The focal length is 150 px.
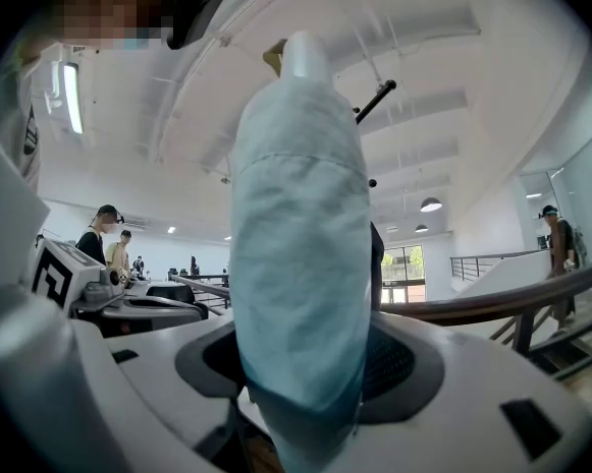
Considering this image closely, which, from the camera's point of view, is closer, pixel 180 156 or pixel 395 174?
pixel 180 156

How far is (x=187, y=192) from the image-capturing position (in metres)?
4.22

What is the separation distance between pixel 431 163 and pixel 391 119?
193.1cm

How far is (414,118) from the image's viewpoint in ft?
7.01

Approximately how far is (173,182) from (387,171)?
6007mm

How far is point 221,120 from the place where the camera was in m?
2.37

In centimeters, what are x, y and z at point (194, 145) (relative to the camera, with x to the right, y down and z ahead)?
(-222.4, -196.2, 276.8)

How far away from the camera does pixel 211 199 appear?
4.65 meters

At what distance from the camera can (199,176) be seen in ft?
12.17

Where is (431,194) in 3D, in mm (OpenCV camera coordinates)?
(4611, -1473, 4102)

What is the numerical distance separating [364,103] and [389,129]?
86.5 cm

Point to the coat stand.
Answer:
(379, 97)

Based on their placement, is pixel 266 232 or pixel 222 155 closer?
pixel 266 232

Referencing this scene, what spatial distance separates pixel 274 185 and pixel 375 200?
5937 mm

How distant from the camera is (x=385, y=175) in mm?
3897

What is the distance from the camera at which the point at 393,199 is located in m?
4.84

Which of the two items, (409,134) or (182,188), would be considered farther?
(182,188)

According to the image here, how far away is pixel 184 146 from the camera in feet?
8.87
